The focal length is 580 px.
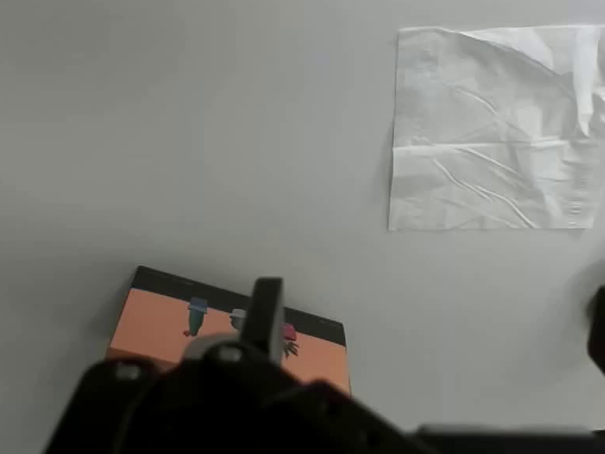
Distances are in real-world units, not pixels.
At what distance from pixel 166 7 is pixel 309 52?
0.120m

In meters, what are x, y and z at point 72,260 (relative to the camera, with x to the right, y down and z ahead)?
(-0.235, 0.035, 0.604)

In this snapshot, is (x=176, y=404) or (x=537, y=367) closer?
(x=176, y=404)

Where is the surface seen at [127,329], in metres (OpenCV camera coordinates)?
(-0.159, 0.094, 0.532)

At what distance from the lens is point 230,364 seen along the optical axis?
0.112m

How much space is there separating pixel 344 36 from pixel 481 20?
0.116 m

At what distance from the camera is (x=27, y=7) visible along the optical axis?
18.49 inches

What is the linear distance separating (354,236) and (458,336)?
0.643ft

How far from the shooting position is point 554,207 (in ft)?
1.906

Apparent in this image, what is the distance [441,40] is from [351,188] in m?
0.160

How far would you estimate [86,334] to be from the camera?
66.0 centimetres

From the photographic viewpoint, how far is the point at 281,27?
48.2cm

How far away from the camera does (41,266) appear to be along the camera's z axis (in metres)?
0.608

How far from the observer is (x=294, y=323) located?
0.625 meters

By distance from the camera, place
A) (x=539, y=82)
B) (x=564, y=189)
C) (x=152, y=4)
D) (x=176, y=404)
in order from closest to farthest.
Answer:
(x=176, y=404) < (x=152, y=4) < (x=539, y=82) < (x=564, y=189)

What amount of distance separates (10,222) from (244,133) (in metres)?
0.249

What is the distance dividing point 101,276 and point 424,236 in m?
0.341

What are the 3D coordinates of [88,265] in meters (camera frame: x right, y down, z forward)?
(-0.221, 0.040, 0.609)

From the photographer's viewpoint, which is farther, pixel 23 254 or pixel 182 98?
pixel 23 254

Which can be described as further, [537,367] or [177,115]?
[537,367]

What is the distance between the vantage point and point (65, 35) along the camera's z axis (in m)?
0.483

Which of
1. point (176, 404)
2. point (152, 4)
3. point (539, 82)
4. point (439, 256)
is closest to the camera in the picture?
point (176, 404)

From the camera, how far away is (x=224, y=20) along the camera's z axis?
47.8 cm
